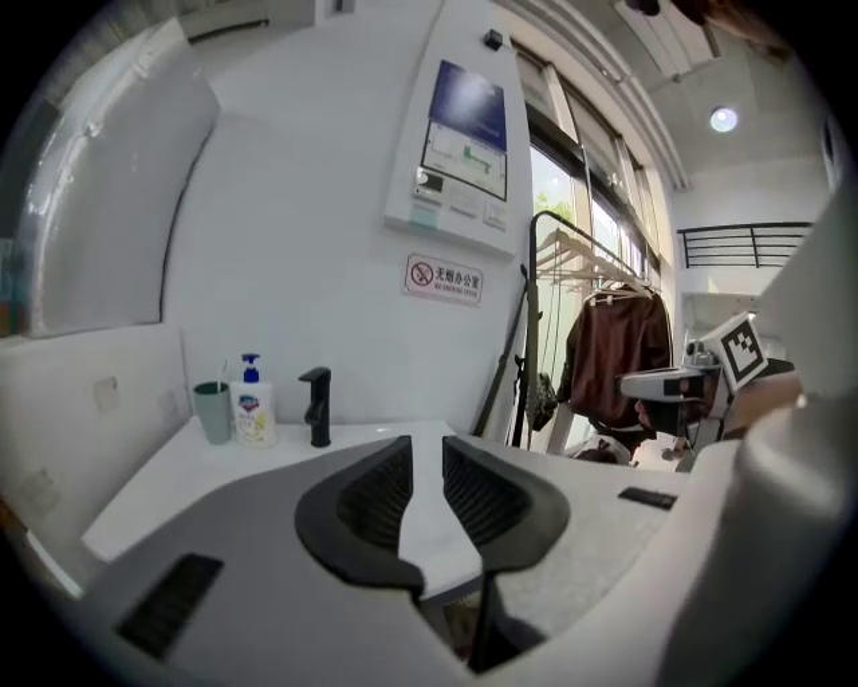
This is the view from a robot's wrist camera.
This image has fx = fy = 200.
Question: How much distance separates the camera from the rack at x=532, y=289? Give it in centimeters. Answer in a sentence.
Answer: The range from the camera to the rack at x=532, y=289 is 59.0 centimeters.

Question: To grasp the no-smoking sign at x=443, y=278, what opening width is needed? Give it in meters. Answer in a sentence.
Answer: In reality, the no-smoking sign at x=443, y=278 is 0.114 meters wide.

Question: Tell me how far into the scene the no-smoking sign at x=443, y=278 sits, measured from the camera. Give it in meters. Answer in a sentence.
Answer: In camera coordinates, the no-smoking sign at x=443, y=278 has a depth of 0.579 meters.

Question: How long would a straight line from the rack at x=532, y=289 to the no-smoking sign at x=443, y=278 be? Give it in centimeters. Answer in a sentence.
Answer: The distance separating the rack at x=532, y=289 and the no-smoking sign at x=443, y=278 is roughly 29.0 centimeters.

